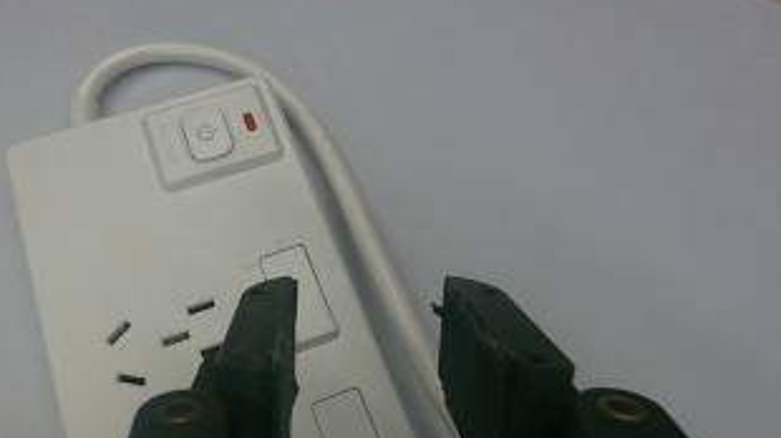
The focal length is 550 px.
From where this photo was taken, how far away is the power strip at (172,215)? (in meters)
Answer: 0.163 m
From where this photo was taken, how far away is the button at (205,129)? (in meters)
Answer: 0.170 m
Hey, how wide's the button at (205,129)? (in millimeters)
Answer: 12 mm
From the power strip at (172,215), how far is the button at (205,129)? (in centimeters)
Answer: 3.0 cm
